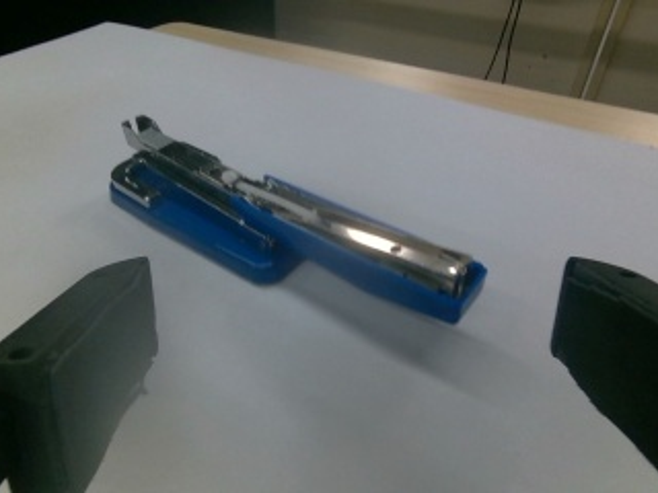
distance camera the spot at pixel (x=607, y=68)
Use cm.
The depth is 122.2cm.

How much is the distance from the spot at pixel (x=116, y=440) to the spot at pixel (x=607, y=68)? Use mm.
Looks like 1456mm.

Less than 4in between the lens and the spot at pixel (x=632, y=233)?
no

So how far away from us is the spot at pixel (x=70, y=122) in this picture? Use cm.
That's 34.1cm.

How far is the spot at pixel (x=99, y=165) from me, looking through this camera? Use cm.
The spot at pixel (x=99, y=165) sits about 29.1cm away.

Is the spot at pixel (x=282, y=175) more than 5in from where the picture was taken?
yes

